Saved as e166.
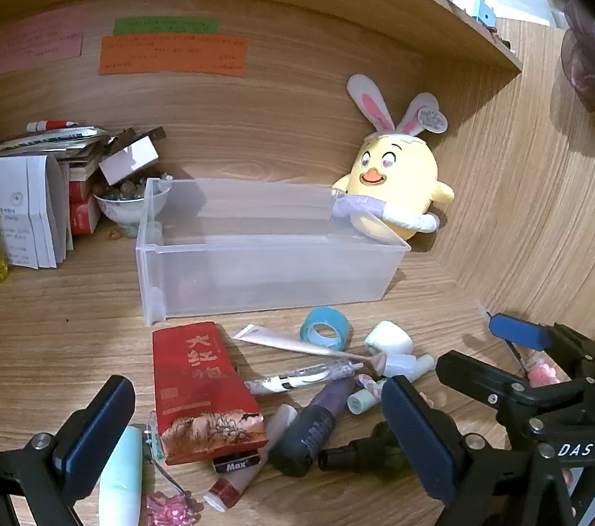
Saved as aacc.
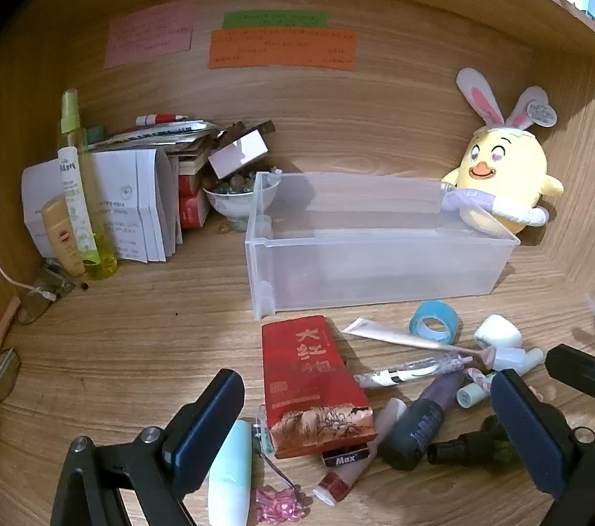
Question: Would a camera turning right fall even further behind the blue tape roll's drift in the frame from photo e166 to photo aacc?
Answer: no

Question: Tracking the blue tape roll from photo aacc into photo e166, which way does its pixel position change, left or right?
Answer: left

